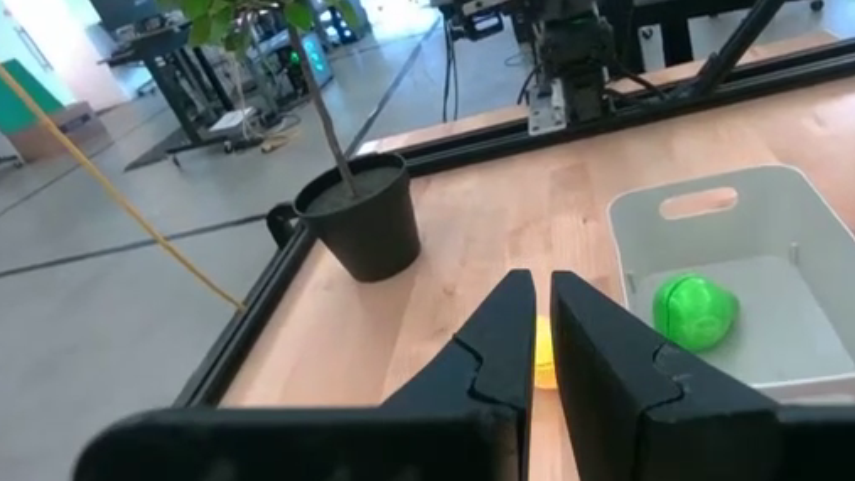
Answer farther or closer: relative to the camera, which way must the black plant pot near (365, 223) move to reach the container near (830, 340)? closer
Getting the ball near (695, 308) to the black plant pot near (365, 223) means moving it which way on screen, right or left? left
Does the container near (830, 340) lie to the left of the gripper? no
with the container near (830, 340) as reference, is the black plant pot near (365, 223) up or down in the image up
